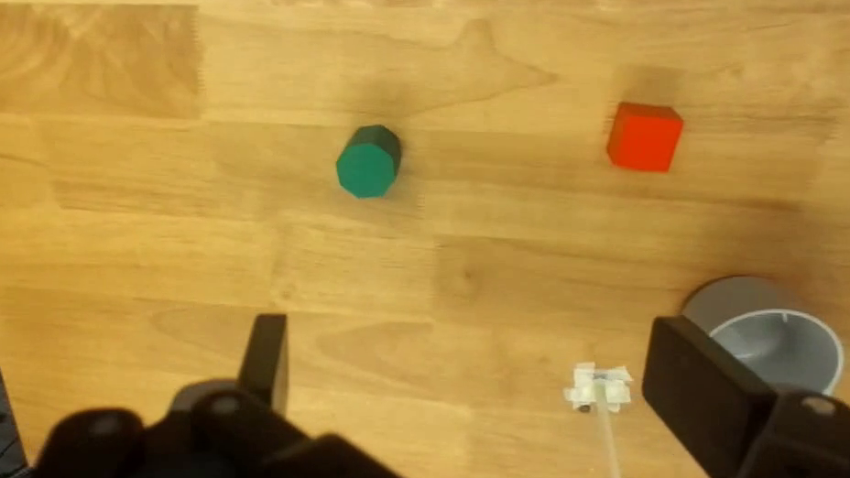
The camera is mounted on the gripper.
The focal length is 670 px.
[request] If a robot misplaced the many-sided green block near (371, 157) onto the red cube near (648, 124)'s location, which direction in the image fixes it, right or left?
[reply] left
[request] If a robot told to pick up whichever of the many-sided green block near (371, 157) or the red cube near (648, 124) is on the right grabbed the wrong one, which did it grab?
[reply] the many-sided green block
